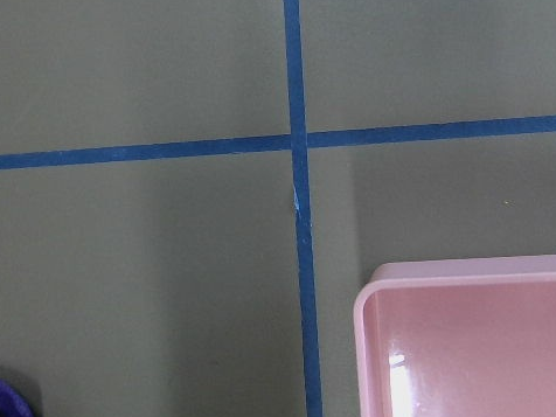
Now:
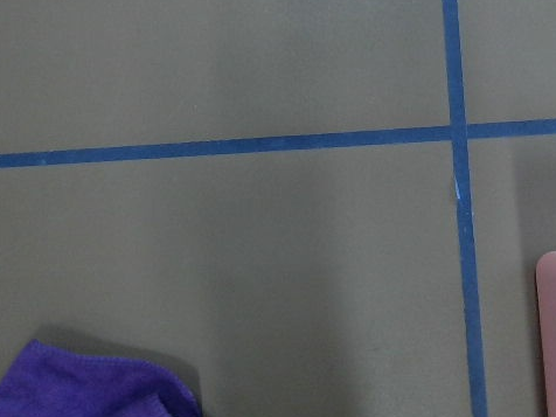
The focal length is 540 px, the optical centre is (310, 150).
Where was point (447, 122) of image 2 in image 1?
[288, 131]
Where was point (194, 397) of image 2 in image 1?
[30, 412]
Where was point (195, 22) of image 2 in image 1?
[40, 31]
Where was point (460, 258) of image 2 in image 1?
[299, 270]
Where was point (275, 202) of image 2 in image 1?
[116, 213]
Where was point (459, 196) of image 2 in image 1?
[298, 206]
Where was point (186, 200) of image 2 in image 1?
[29, 211]
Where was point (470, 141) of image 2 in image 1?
[310, 150]
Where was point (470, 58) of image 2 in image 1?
[310, 66]
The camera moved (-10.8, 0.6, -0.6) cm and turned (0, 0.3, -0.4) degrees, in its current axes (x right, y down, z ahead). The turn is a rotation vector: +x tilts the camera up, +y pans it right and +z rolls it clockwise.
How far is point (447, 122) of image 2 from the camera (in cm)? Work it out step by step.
Same point in image 1: (288, 131)
Lens distortion: small
Corrected for the turn = (288, 131) rotated by (0, -0.3, 0.4) degrees = (285, 131)
Parallax in x = 285 - 447 = -162 px
Pixels from centre = 285 - 310 = -25 px
Depth = (focal length * move right - pixels from centre * move ahead) / parallax = (540 * (-10.8) - (-25) * (-0.6)) / (-162) = (-5832 - 15) / (-162) = -5847 / (-162) = 36.1 cm
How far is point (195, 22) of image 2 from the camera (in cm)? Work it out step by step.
Same point in image 1: (40, 31)
Lens distortion: small
Corrected for the turn = (40, 31) rotated by (0, -0.3, 0.4) degrees = (37, 29)
Parallax in x = 37 - 195 = -158 px
Pixels from centre = 37 - 310 = -273 px
Depth = (focal length * move right - pixels from centre * move ahead) / parallax = (540 * (-10.8) - (-273) * (-0.6)) / (-158) = (-5832 - 163.8) / (-158) = -5995.8 / (-158) = 37.9 cm
